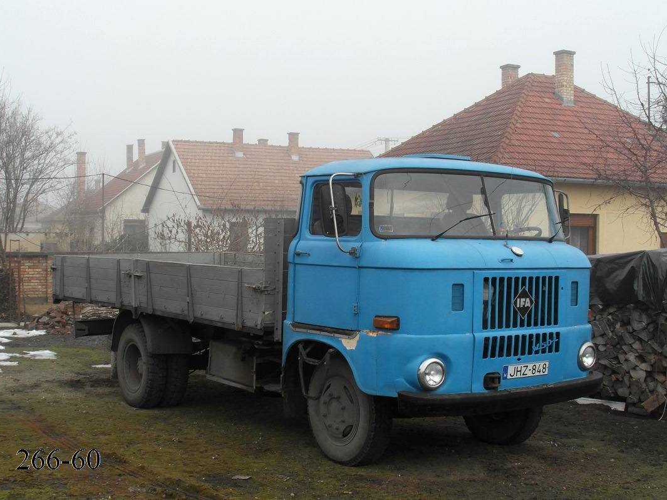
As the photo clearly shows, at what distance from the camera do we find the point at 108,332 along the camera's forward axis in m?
9.47

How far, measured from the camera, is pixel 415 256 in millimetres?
5352

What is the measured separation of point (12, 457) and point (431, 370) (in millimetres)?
3471

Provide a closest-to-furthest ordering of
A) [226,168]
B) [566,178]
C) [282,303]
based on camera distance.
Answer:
1. [282,303]
2. [566,178]
3. [226,168]

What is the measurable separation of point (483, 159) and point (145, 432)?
418 inches

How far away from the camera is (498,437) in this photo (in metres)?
6.69

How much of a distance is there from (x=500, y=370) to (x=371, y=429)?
1.05 meters

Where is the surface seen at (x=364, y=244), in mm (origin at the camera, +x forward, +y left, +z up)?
(5672, -230, 38)

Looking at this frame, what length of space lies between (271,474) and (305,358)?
37.8 inches

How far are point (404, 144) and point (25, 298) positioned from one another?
33.6ft

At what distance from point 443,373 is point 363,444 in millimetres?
907

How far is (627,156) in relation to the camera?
11.3 meters

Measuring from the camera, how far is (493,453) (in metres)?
6.41

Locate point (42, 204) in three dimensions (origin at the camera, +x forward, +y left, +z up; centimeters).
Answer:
(4190, 1616, 254)

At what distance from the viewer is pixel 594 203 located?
16205 millimetres

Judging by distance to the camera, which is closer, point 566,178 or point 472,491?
point 472,491

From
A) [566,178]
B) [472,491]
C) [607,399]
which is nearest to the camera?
[472,491]

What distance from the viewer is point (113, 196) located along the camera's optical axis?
44.1 m

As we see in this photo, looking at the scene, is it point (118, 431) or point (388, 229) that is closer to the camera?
point (388, 229)

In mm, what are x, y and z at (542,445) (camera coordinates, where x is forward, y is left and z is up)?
(6626, -1835, -1719)

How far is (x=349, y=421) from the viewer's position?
231 inches

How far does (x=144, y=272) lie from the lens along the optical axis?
8187 millimetres

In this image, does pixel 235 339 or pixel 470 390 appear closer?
pixel 470 390
